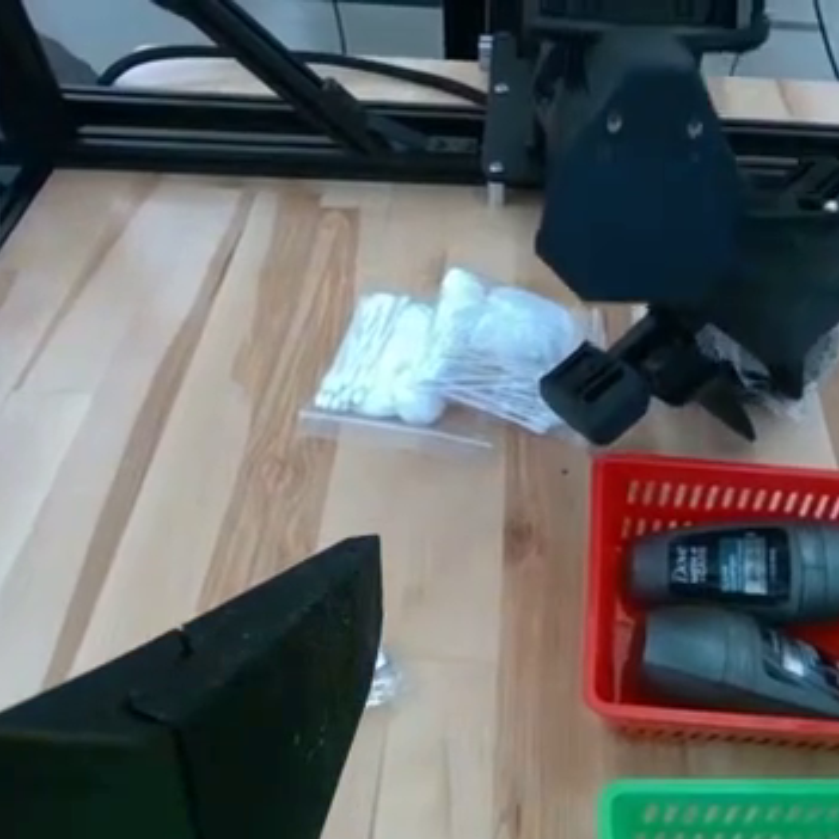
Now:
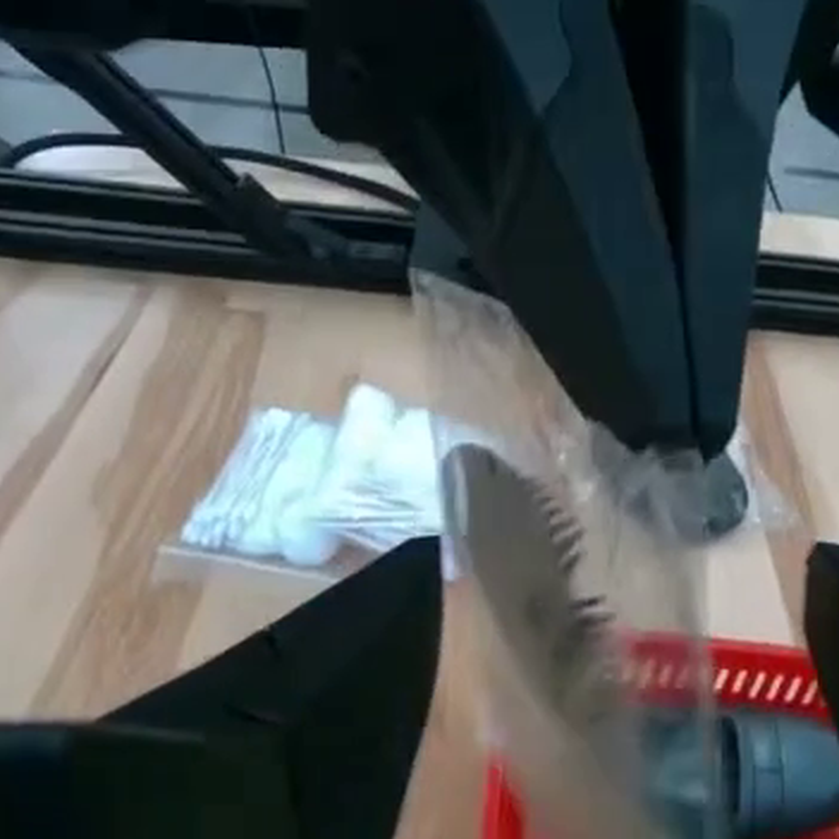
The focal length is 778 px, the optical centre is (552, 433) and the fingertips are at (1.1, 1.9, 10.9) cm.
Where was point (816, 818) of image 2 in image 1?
out of view
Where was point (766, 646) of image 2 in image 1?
[813, 471]
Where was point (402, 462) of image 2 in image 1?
[494, 333]
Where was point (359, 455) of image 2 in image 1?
[456, 328]
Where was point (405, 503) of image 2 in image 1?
[498, 368]
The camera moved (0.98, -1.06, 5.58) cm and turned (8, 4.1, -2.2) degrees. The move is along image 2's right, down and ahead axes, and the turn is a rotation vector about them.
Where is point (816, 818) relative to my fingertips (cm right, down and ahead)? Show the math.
In image 1: out of view, so can't triangulate
Depth by eye ≈ 26.2 cm
Right of the camera ≈ 9.0 cm
Down from the camera ≈ 13.1 cm
Offset = (right, down, depth) − fingertips = (9.0, 13.1, 26.2) − (1.1, 1.9, 10.9) = (7.9, 11.2, 15.3) cm
Between the fingers? no
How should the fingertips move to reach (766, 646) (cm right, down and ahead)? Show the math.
In image 1: (813, 471)
Lens distortion: small
Without the rotation = (813, 471) rotated by (-8, -4.1, 2.2) degrees = (753, 588)
Shift in y = 588 − 646 = -58 px
Pixels from centre = 588 − 433 = 155 px
Depth = (focal length × move down − pixels from centre × move ahead) / shift = (778 × (-1.06) − 155 × 5.58) / (-58) = (-824.68 − 864.9) / (-58) = -1689.58 / (-58) = 29.1 cm
Right of the camera = (x − centre x) × depth / focal length = (766 − 552) × 29.1 / 778 = 8.0 cm
Down from the camera = (y − centre y) × depth / focal length = (646 − 433) × 29.1 / 778 = 8.0 cm
Offset = (right, down, depth) − fingertips = (8.0, 8.0, 29.1) − (1.1, 1.9, 10.9) = (6.9, 6.1, 18.2) cm
Between the fingers? no
